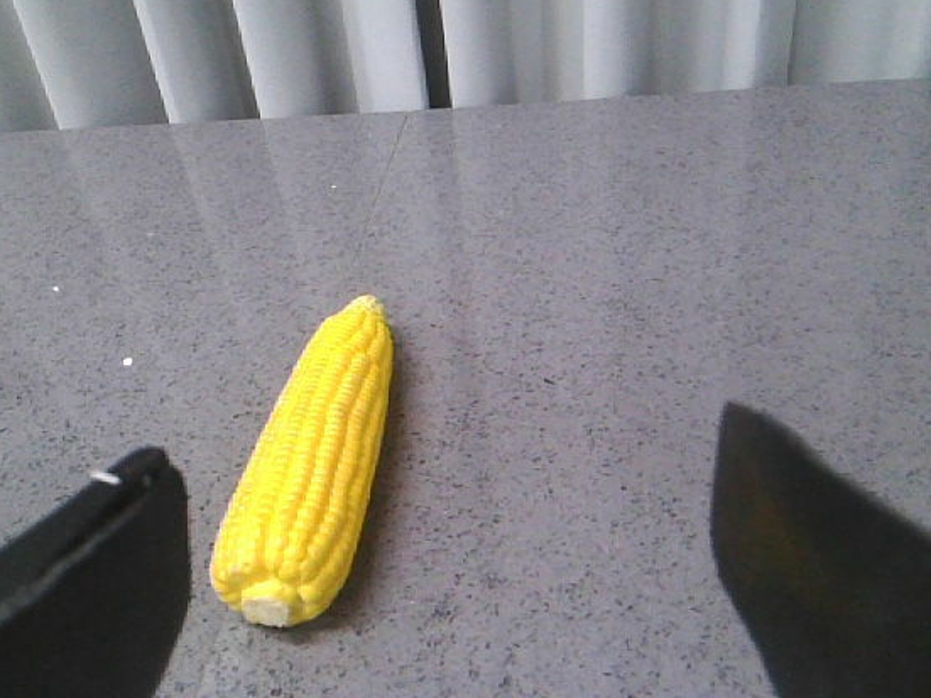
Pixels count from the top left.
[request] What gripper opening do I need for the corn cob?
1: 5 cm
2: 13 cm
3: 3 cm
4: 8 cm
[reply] 1
